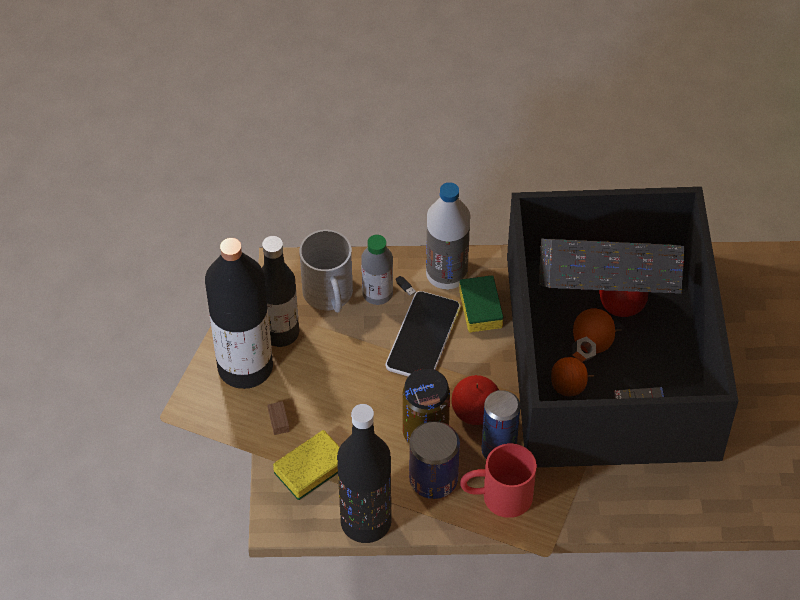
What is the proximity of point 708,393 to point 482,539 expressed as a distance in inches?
16.80

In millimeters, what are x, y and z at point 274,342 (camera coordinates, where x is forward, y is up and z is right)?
(3017, -67, -199)

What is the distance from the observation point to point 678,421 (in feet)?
9.20

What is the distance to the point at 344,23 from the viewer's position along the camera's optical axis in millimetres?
4417

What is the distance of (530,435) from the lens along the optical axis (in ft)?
9.25

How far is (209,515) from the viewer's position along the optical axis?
3.66 metres

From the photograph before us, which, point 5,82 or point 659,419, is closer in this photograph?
point 659,419

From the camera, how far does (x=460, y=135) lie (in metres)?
4.22

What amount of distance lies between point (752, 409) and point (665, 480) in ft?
0.63

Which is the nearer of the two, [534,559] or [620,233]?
[620,233]

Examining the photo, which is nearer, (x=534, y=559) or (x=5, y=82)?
(x=534, y=559)

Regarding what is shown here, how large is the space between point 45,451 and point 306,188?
827 mm

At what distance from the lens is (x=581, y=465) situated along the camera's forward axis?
2896 mm

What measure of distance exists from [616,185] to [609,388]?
4.039 ft

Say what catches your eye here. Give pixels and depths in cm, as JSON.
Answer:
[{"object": "bottle", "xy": [377, 271], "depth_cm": 300.0}]

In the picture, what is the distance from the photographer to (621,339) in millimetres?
3029

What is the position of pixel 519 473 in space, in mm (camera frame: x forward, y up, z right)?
(2871, -261, 180)

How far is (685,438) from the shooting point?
2.84 m
